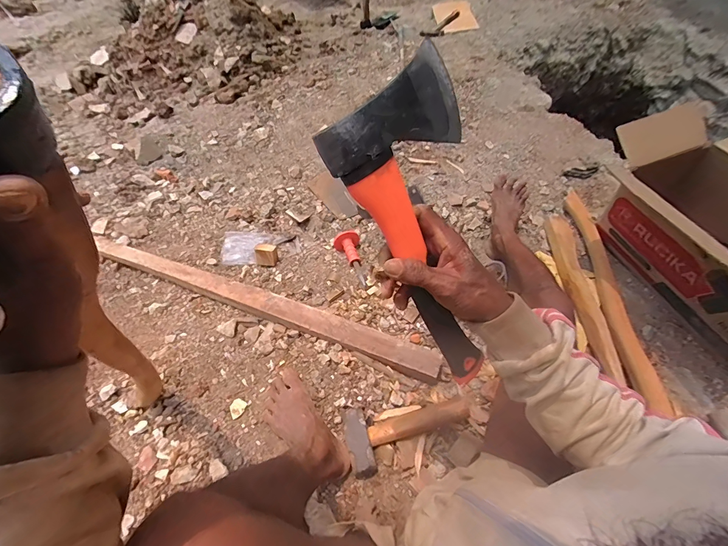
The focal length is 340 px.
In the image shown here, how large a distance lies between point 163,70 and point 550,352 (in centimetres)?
209.9

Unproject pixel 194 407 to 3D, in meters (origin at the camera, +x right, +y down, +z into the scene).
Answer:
(-0.354, 0.282, 0.717)

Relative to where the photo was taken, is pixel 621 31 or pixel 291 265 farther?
pixel 621 31

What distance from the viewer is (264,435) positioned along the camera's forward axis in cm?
68.3

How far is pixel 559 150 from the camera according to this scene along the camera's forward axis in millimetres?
1205

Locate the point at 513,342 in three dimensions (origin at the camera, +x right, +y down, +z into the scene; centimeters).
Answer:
(15.5, 7.2, 35.6)

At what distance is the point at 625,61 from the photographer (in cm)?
176.3

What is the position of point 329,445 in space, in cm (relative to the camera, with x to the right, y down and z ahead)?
(-6.1, 30.5, 60.8)

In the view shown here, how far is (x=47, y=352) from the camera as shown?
0.671 ft

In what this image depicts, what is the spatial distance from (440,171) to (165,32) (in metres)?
1.584

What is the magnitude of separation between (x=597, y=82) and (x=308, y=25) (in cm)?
160.9

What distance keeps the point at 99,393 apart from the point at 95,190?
0.799 meters

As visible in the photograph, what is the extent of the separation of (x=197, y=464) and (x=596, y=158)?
1.425 metres

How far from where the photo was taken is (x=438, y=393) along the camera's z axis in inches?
28.95

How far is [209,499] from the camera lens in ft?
0.942

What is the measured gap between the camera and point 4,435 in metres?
0.192

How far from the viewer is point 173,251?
3.422 feet

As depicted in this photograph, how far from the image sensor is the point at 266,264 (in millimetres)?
959

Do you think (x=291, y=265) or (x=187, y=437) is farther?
(x=291, y=265)

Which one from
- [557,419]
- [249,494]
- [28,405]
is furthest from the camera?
[557,419]

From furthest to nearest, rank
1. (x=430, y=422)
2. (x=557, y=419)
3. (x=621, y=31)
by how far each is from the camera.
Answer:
(x=621, y=31) → (x=430, y=422) → (x=557, y=419)

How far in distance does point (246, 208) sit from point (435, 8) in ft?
4.943

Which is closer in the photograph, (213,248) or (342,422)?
(342,422)
